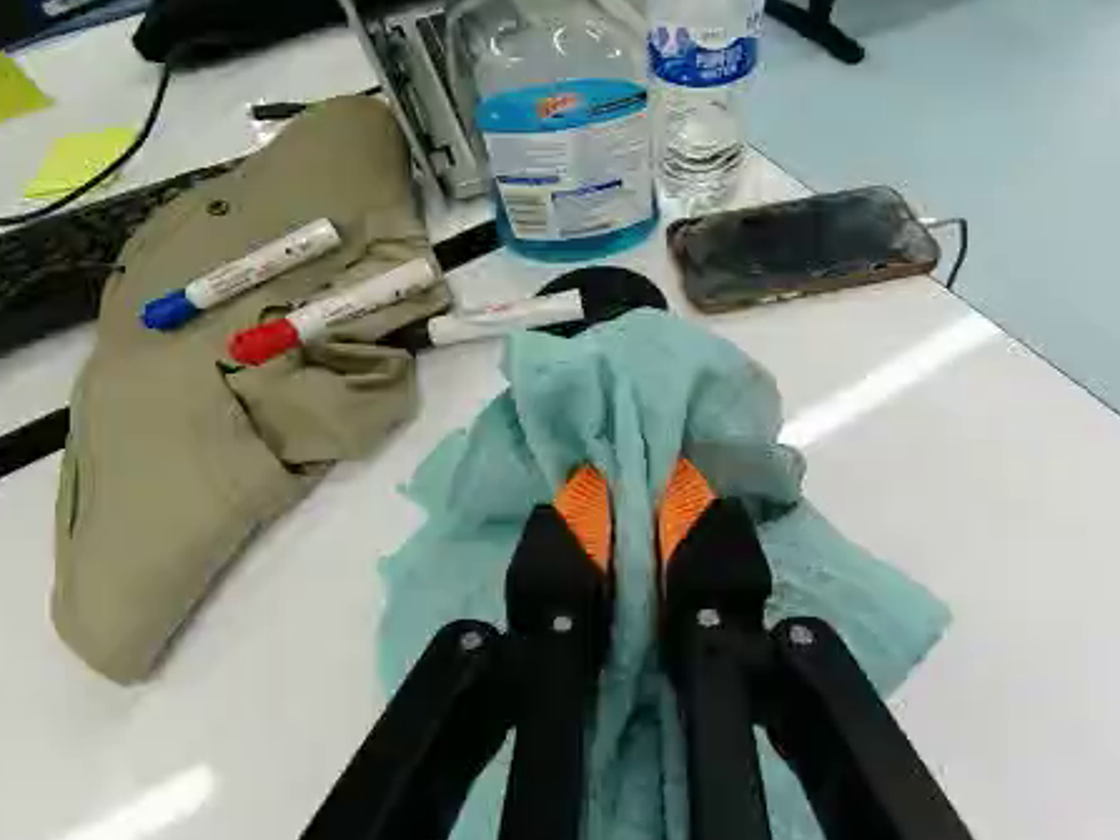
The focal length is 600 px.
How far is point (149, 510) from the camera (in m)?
0.286
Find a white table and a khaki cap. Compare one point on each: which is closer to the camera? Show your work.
White table: at (1108, 761), depth: about 22.2 cm
Khaki cap: at (181, 485), depth: about 29.2 cm
Comparison: 22.2 < 29.2
Closer: white table
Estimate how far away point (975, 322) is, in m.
0.348
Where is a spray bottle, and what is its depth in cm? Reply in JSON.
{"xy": [565, 134], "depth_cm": 32.5}
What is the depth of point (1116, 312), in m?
1.341
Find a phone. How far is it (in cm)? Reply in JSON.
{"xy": [803, 249], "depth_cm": 37.9}
